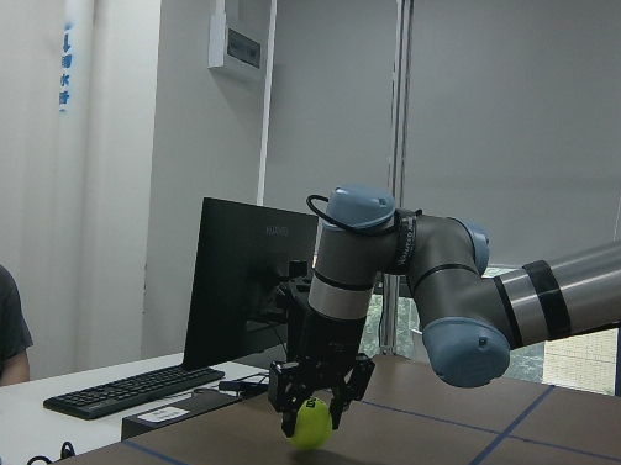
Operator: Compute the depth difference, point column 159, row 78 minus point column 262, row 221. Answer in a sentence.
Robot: The camera's distance to point column 159, row 78 is greater than its distance to point column 262, row 221 by 119 cm.
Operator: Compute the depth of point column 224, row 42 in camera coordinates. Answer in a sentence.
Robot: The camera is separated from point column 224, row 42 by 263 cm.
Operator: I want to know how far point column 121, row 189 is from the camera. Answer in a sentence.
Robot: The camera is separated from point column 121, row 189 by 245 cm.
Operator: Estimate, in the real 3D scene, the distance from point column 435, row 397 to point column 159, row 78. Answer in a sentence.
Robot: The actual distance between point column 435, row 397 and point column 159, row 78 is close to 186 cm.
